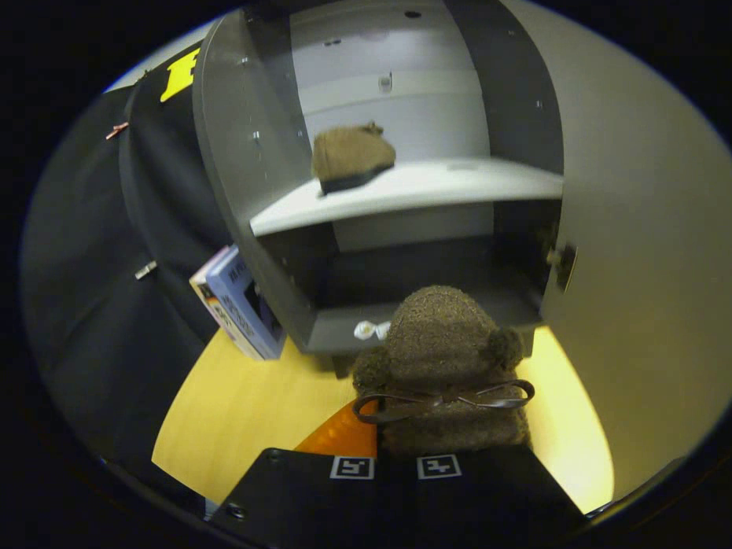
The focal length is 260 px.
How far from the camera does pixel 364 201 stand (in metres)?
0.214

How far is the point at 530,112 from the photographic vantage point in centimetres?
21.1

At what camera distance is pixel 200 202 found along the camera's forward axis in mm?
545

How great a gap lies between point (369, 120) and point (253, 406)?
616mm

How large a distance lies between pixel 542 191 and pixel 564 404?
32.2 centimetres

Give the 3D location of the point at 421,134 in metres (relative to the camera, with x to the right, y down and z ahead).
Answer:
(0.092, -0.292, 0.395)

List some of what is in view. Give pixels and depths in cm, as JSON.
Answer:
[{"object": "grey shoe cabinet", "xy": [257, 174], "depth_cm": 24.7}, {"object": "yellow wooden floor", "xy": [240, 410], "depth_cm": 36.4}, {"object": "brown fuzzy shoe", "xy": [441, 362], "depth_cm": 10.8}]

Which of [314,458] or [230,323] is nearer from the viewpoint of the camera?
[314,458]

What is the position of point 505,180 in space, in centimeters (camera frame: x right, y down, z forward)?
(13.1, -10.7, 20.7)

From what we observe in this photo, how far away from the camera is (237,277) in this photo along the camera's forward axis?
0.386 metres

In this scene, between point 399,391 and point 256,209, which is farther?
point 256,209

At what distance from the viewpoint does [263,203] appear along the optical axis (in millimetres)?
261

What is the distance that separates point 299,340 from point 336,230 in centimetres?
28.8

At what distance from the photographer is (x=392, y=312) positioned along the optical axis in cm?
34.4

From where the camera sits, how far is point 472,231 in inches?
19.28

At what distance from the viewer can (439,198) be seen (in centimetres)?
20.5

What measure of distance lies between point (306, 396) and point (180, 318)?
633mm

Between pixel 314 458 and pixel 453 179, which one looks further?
pixel 453 179
